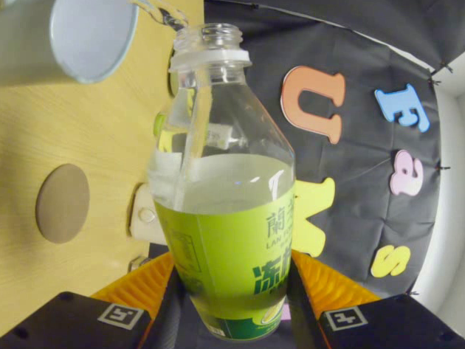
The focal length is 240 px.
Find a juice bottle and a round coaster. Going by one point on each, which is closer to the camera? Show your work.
Juice bottle: at (226, 197), depth ≈ 8.2 cm
Round coaster: at (63, 204), depth ≈ 20.4 cm
Depths: 8.2 < 20.4
Closer to the camera: juice bottle
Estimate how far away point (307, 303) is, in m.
0.08
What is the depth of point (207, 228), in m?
0.08
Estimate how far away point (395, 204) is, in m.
0.88
